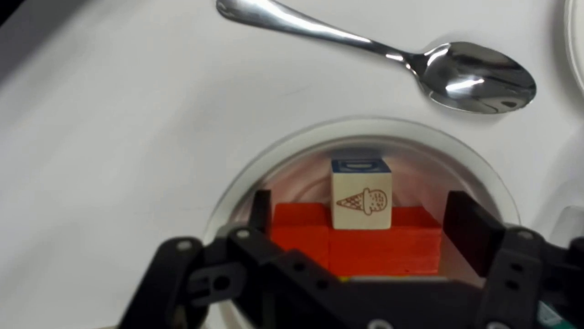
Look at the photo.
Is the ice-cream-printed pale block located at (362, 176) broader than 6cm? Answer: no
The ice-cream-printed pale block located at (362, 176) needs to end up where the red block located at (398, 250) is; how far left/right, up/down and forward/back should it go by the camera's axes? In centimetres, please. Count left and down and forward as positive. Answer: (-2.0, 3.9, 0.7)
